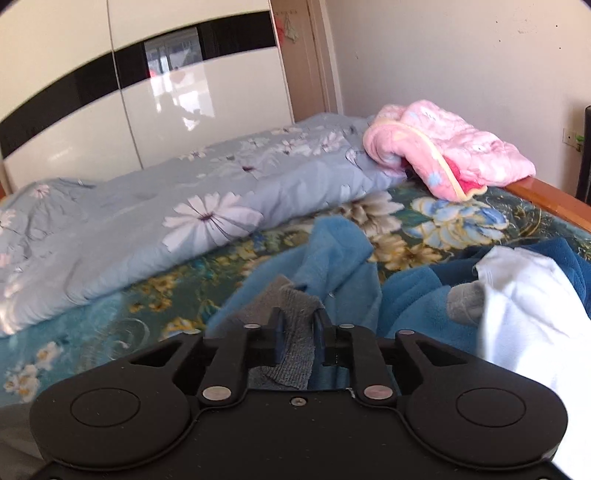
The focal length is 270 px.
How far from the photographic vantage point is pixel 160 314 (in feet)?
1.208

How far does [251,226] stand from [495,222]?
0.431 meters

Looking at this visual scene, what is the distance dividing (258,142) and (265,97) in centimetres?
65.5

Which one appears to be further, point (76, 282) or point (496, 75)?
point (496, 75)

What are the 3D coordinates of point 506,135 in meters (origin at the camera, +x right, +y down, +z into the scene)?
(1.271, -0.688, 1.248)

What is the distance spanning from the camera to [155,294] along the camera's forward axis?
41.1 centimetres

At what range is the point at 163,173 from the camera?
998 millimetres

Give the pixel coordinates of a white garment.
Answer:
[523,307]

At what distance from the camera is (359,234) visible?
294 millimetres

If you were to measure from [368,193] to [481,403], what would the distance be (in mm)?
531

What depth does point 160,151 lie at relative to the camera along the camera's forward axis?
147.7cm

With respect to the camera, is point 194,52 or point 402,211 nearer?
point 402,211

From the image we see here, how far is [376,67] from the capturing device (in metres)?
2.142

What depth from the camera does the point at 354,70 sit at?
246.8 cm

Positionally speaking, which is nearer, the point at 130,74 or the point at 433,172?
the point at 433,172

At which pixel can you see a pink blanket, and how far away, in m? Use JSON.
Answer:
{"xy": [444, 148], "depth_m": 0.490}

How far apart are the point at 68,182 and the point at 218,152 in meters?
0.913

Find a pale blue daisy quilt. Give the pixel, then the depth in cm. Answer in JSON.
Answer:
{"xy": [177, 222], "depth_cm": 47.9}

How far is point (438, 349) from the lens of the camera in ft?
0.247

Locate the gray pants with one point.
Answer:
(293, 317)

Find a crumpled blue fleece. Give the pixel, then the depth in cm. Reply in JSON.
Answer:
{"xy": [333, 259], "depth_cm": 25.9}

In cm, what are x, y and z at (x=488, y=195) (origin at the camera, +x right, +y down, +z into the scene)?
(39.5, -10.8, 47.6)
